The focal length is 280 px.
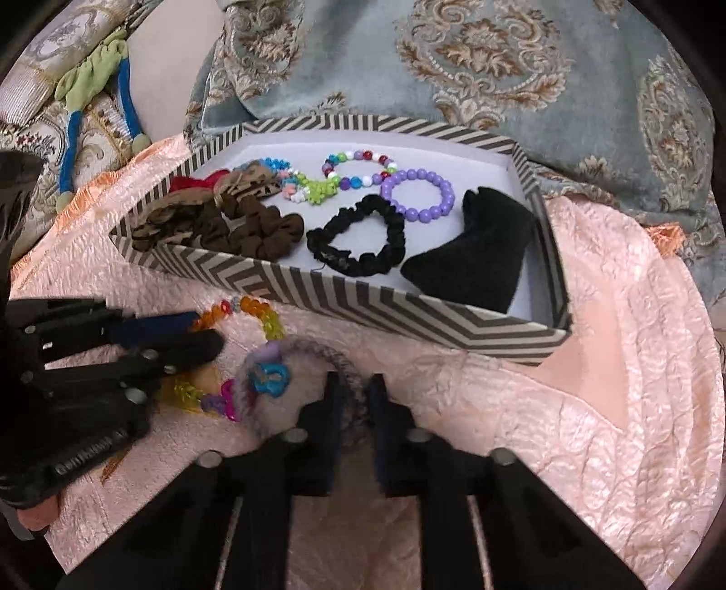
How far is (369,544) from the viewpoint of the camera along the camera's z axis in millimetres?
77

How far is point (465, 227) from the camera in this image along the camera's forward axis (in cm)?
15.0

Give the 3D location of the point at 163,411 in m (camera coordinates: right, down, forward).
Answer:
(-0.097, 0.053, 0.113)

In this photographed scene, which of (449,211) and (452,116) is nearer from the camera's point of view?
(449,211)

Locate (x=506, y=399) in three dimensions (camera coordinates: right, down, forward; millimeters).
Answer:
(72, 41, 109)

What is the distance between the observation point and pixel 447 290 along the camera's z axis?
0.12m

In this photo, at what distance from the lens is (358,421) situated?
4.29 inches

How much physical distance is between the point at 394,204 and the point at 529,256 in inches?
4.02

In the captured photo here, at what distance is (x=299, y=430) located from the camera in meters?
0.08

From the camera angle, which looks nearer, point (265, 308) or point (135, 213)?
point (265, 308)

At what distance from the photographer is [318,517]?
8.5cm

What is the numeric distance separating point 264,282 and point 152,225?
8.6 centimetres

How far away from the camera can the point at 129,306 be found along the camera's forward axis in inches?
6.29

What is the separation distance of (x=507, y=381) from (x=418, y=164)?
0.693 ft

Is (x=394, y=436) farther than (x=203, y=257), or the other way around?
(x=203, y=257)

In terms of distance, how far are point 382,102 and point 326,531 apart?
37.9cm

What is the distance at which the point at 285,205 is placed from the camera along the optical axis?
0.21 m
